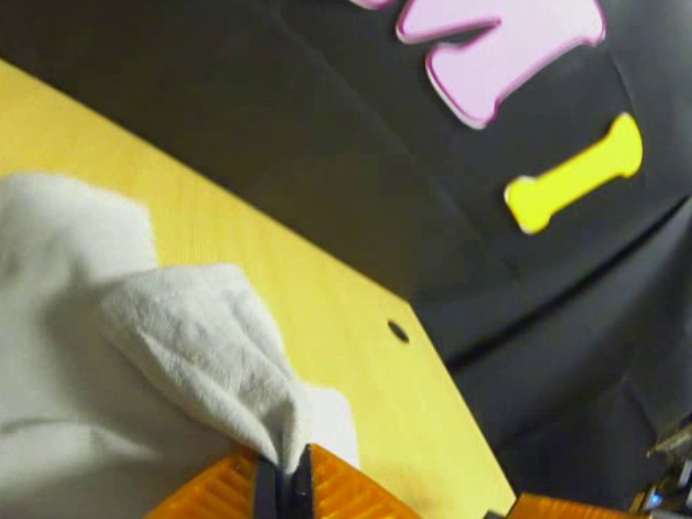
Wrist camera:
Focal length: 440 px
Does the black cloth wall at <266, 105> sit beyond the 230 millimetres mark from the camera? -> yes
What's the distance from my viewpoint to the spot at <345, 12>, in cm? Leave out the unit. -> 34.6
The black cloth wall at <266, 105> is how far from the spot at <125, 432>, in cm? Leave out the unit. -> 39.3
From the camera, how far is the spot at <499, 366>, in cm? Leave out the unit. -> 79.5
